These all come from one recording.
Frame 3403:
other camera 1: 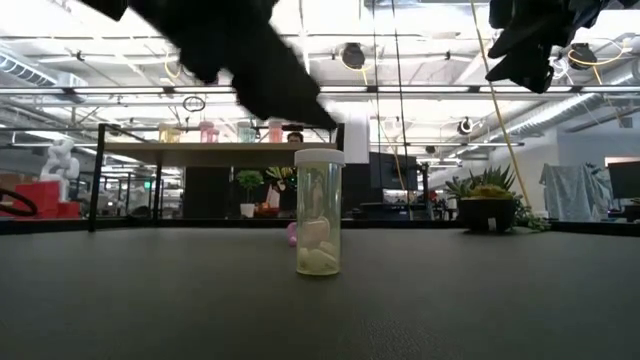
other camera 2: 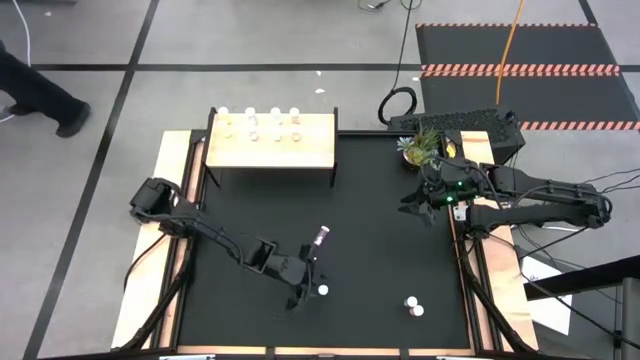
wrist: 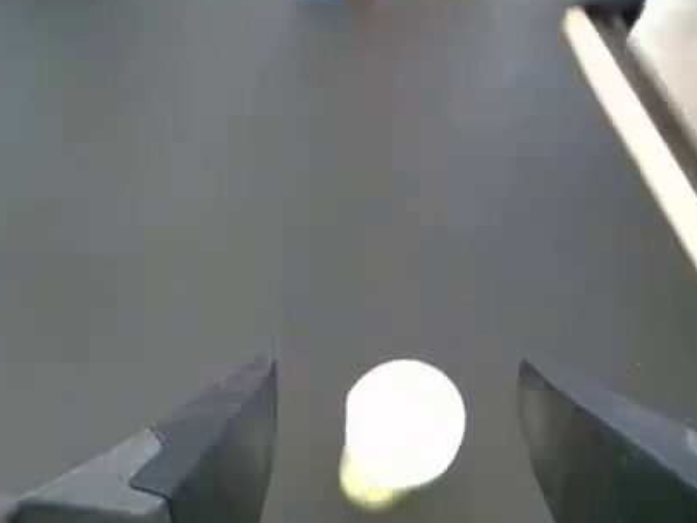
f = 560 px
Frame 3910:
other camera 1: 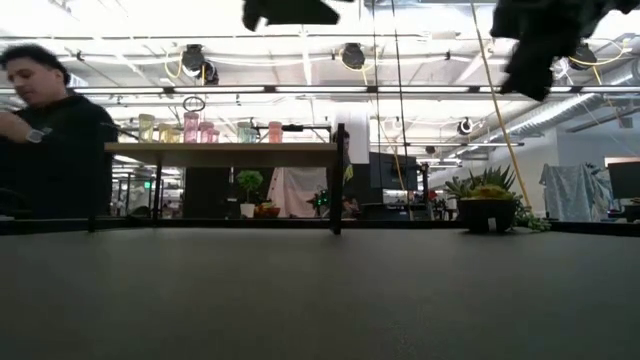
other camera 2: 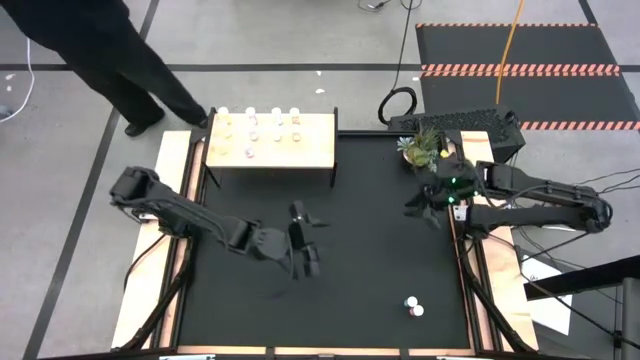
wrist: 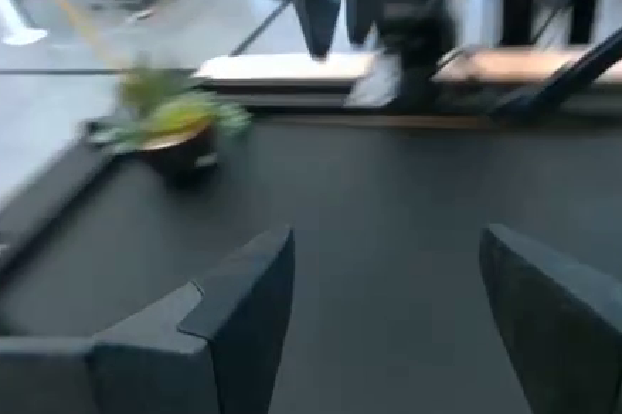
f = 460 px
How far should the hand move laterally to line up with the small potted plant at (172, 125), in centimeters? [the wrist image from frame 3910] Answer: 19.8 cm to the left, more or less.
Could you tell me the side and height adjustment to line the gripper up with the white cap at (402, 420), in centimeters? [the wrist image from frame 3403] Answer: Move 0.3 cm to the right and 1.5 cm down.
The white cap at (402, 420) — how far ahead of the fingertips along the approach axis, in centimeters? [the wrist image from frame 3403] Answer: About 1.3 cm along the axis.
